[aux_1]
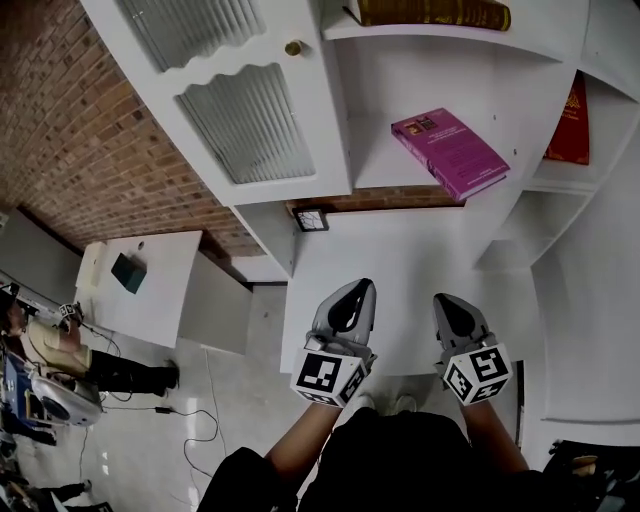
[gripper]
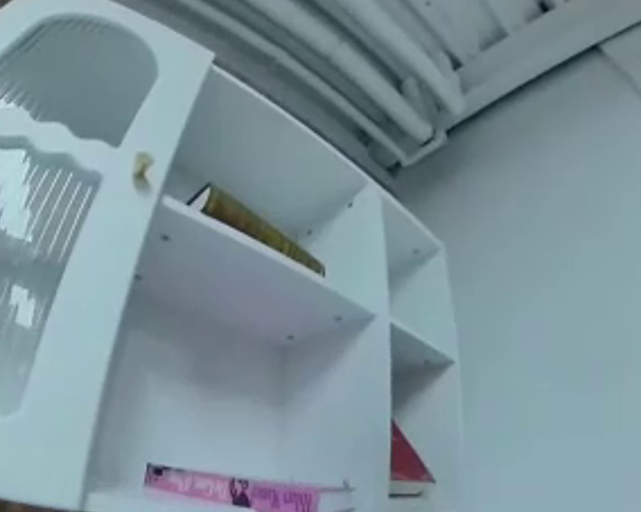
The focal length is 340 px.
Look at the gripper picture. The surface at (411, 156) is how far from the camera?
147 centimetres

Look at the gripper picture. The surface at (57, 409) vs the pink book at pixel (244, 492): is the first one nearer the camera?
Yes

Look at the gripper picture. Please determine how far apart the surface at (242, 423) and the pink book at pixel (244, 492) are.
28 centimetres

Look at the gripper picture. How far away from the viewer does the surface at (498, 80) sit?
135 centimetres

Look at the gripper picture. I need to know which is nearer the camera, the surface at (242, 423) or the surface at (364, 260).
The surface at (242, 423)

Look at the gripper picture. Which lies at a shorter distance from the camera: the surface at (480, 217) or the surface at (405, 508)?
The surface at (405, 508)

